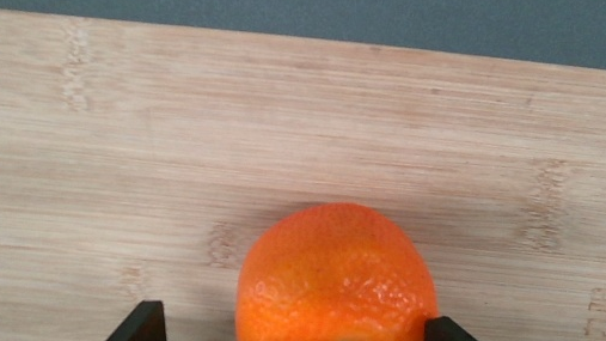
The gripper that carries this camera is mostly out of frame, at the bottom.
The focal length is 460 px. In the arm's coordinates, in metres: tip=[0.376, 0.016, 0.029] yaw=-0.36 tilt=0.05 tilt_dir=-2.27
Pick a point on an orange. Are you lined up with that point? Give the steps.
Orange: pixel (336, 298)
Going straight down, the gripper lands at: (302, 329)
Gap right in the image ~ 0.013 m
Gap up in the image ~ 0.026 m
Image right, in the arm's axes = (cos(yaw), sin(yaw)) = (cos(-0.36), sin(-0.36)) = (0.936, -0.352)
Image up, in the arm's axes = (-sin(yaw), cos(yaw)) = (0.352, 0.936)
Move = gap right * image right + gap up * image up = 0.013 * (0.936, -0.352) + 0.026 * (0.352, 0.936) = (0.021, 0.020) m
Target = tip + move = (0.376, 0.016) + (0.021, 0.020) = (0.397, 0.036) m
Length of the move = sqrt(0.021**2 + 0.020**2) = 0.029 m
Lined up (within 0.02 m)? 0.029 >= 0.02, so no
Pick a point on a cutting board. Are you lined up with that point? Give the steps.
Cutting board: pixel (124, 154)
Going straight down, the gripper lands at: (302, 329)
Gap right in the image ~ -0.068 m
Gap up in the image ~ 0.061 m
Image right, in the arm's axes = (cos(yaw), sin(yaw)) = (cos(-0.36), sin(-0.36)) = (0.936, -0.352)
Image up, in the arm's axes = (-sin(yaw), cos(yaw)) = (0.352, 0.936)
Move = gap right * image right + gap up * image up = -0.068 * (0.936, -0.352) + 0.061 * (0.352, 0.936) = (-0.042, 0.081) m
Target = tip + move = (0.376, 0.016) + (-0.042, 0.081) = (0.334, 0.097) m
Length of the move = sqrt((-0.042)**2 + 0.081**2) = 0.091 m
Lined up (within 0.02 m)? 0.091 >= 0.02, so no
